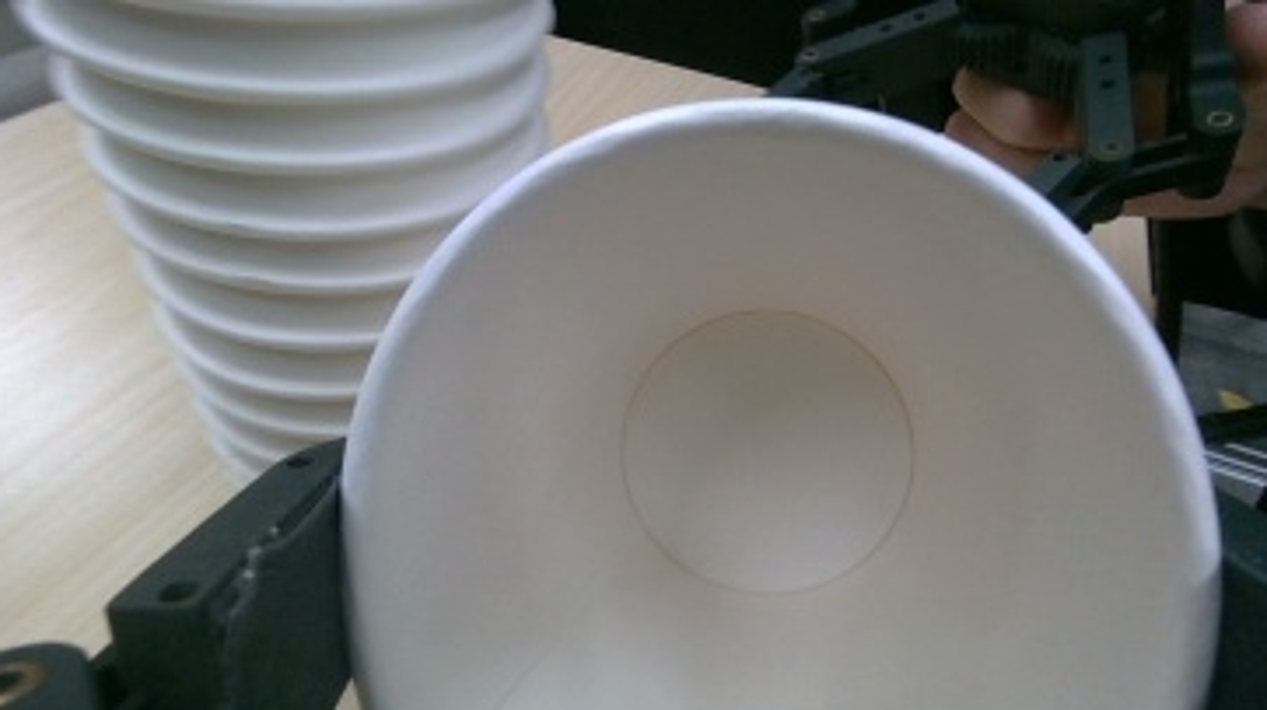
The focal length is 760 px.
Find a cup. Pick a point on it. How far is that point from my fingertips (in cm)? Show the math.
Where the fingertips would meet: pixel (702, 470), depth ~ 11.4 cm
Cup: pixel (771, 421), depth ~ 10.1 cm
Forward = object depth - fingertip depth = 10.1 - 11.4 = -1.3 cm
Right of the fingertips ~ 0.8 cm
Down from the fingertips ~ -0.7 cm
Total distance = sqrt(forward**2 + right**2 + down**2) = sqrt((-1.3)**2 + 0.8**2 + (-0.7)**2) = 1.7 cm
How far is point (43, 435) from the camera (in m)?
0.27
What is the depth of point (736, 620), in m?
0.10
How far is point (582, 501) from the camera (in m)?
0.10
